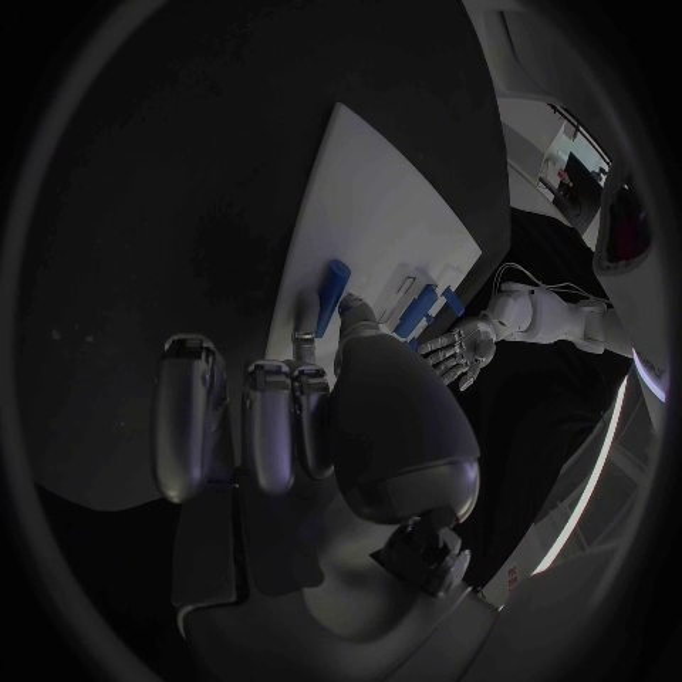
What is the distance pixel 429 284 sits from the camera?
0.195 m

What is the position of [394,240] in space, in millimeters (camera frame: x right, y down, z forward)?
(45, -62, 137)

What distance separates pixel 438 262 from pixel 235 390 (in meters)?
0.253

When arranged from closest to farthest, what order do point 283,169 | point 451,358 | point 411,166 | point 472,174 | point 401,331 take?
1. point 283,169
2. point 411,166
3. point 472,174
4. point 401,331
5. point 451,358

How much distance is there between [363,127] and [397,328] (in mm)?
195

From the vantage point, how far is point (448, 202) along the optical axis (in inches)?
5.57

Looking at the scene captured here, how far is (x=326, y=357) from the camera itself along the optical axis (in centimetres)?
21.1

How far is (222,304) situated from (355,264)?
0.090 m

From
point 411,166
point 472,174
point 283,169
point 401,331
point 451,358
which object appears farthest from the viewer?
point 451,358

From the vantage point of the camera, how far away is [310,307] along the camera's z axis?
0.130 m

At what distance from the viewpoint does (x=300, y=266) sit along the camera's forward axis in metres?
0.106

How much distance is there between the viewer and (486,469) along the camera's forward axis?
2.208ft

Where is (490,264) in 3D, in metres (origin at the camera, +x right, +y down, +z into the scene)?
(0.486, -0.189, 0.469)

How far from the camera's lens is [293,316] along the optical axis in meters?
0.133

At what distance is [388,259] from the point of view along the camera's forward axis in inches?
5.94

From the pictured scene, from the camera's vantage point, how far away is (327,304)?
5.18 inches

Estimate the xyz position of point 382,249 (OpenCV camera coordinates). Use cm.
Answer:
(3.6, -5.5, 13.7)

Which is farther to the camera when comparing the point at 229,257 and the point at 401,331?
the point at 401,331

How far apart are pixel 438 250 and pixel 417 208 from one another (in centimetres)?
8.8

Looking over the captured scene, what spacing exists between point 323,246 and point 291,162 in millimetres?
44

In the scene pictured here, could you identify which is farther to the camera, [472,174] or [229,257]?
[472,174]

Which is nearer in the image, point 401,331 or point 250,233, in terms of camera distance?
point 250,233

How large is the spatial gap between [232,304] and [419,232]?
152mm
